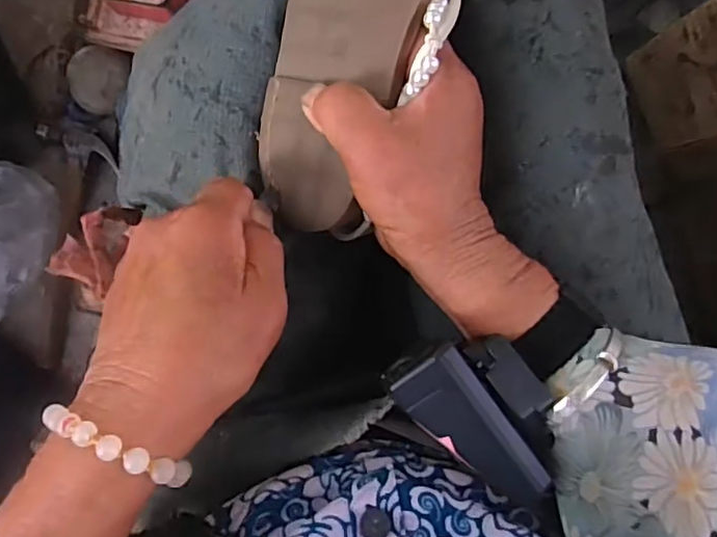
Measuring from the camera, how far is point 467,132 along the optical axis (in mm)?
261

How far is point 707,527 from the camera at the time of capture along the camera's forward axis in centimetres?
21.9

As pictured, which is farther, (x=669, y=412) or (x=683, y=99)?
(x=683, y=99)

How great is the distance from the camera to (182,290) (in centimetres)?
22.5

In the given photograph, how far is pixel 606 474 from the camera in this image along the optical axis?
239 mm

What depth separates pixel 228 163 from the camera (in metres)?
0.29

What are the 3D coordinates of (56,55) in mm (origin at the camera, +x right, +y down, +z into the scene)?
(-338, -239, 656)

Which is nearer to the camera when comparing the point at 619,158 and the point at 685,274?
the point at 619,158

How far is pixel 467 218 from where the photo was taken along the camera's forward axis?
9.95 inches

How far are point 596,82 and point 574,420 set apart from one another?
156mm

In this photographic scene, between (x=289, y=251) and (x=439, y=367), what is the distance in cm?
11.1

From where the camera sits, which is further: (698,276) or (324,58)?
(698,276)

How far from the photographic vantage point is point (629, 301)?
0.970 ft

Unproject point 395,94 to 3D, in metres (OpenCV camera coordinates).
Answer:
(0.016, -0.077, 0.263)

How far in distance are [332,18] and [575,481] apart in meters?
0.22

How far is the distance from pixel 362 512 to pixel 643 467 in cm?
10.7

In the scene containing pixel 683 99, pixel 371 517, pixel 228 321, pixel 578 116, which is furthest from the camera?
pixel 683 99

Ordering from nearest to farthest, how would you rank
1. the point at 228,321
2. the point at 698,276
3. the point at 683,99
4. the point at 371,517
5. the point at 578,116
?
the point at 228,321, the point at 371,517, the point at 578,116, the point at 683,99, the point at 698,276

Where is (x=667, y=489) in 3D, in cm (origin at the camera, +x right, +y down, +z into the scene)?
(10.9, 7.7, 22.7)

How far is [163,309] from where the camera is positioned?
22.3 cm

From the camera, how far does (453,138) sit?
25.5 cm

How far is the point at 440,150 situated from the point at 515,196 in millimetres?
58

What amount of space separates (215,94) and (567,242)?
0.600 feet
